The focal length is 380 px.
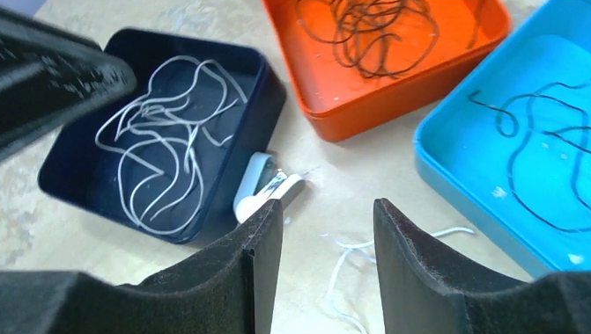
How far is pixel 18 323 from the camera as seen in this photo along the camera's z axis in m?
0.034

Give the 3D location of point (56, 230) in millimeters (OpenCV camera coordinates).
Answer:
(-251, 68, 427)

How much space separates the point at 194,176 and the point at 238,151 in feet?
0.264

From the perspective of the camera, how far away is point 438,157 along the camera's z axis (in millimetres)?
324

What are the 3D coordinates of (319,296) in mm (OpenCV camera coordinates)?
(21, 109, 322)

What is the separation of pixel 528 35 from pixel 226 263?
33.9 cm

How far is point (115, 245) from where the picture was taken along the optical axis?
0.399 m

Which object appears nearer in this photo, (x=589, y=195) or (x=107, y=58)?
(x=107, y=58)

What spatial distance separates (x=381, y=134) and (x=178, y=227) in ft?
0.698

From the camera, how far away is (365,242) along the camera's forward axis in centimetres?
32.4

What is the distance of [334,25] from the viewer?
1.311ft

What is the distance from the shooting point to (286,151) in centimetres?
37.4

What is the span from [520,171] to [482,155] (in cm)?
3.3

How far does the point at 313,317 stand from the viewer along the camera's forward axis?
1.041 ft

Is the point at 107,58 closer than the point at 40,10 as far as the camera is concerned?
Yes

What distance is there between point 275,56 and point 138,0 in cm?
22.1

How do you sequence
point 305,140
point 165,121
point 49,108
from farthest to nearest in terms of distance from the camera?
point 165,121
point 305,140
point 49,108

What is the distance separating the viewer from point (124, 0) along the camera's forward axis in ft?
1.684

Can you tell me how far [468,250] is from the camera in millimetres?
297

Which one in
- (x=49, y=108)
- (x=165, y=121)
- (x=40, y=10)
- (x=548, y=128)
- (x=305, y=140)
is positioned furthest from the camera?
(x=40, y=10)

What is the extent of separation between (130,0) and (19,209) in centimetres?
28.5

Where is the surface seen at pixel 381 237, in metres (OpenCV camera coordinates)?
(0.028, 0.023, 0.123)

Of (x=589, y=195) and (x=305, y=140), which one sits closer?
(x=589, y=195)
